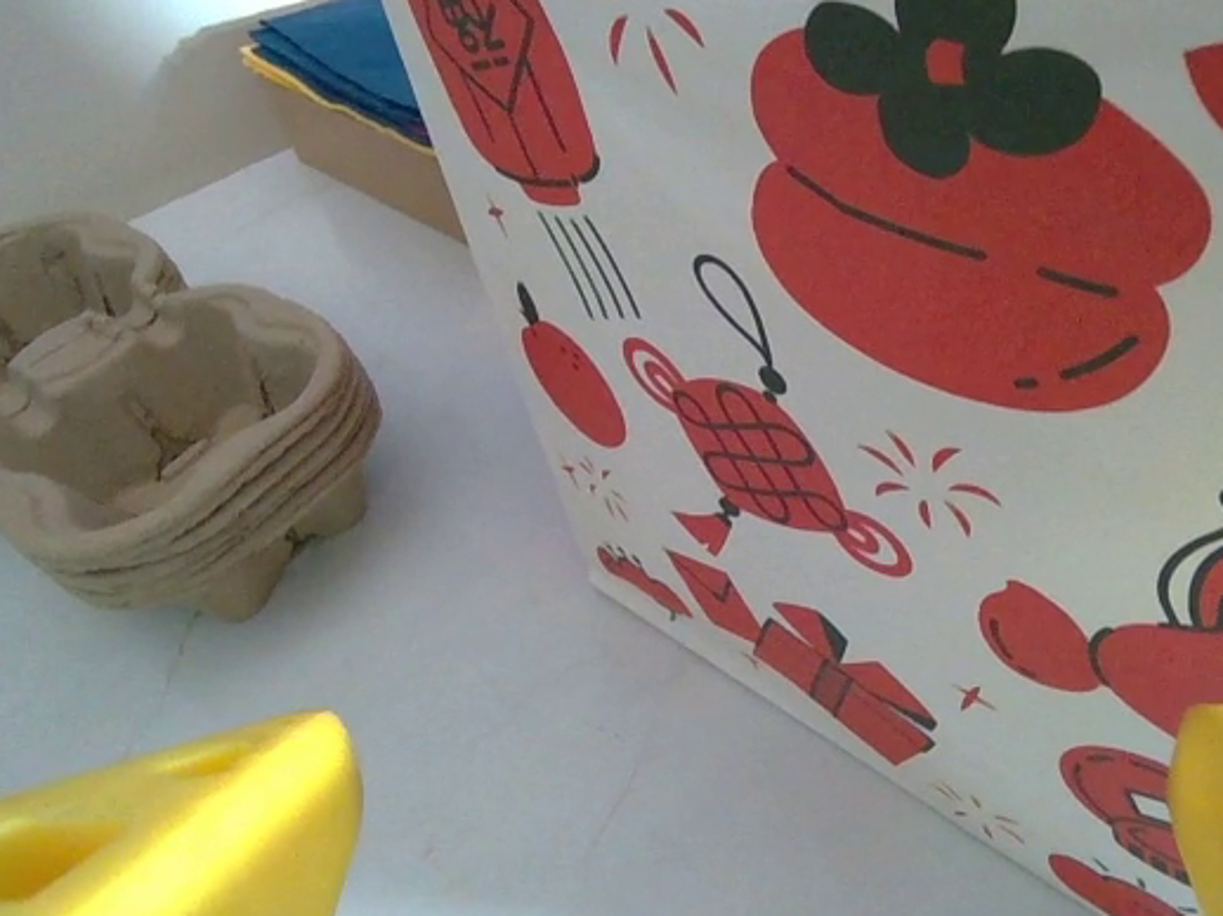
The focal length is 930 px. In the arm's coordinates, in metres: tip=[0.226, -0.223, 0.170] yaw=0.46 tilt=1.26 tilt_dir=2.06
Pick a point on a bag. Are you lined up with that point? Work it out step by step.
Bag: at (1051, 201)
Where the gripper would land if lowered vertically: below the image
Gap right in the image ≈ 0.037 m
Gap up in the image ≈ 0.052 m
Image right, in the arm's axes = (cos(yaw), sin(yaw)) = (cos(0.46), sin(0.46)) = (0.896, 0.444)
Image up, in the arm's axes = (-sin(yaw), cos(yaw)) = (-0.444, 0.896)
Move = gap right · image right + gap up · image up = 0.037 · (0.896, 0.444) + 0.052 · (-0.444, 0.896) = (0.010, 0.063) m
Goal = tip + move = (0.226, -0.223) + (0.010, 0.063) = (0.236, -0.160) m
Distance to move = √(0.010² + 0.063²) = 0.064 m
Lined up (within 0.02 m)? 0.064 ≥ 0.02, so no
